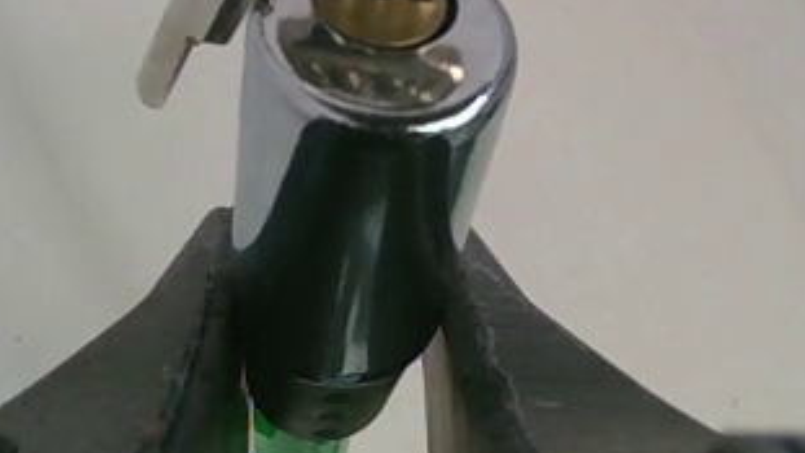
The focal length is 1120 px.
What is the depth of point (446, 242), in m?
0.102
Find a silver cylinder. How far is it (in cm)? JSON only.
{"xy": [368, 130], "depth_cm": 8.6}
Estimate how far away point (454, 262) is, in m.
0.114
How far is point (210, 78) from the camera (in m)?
0.323
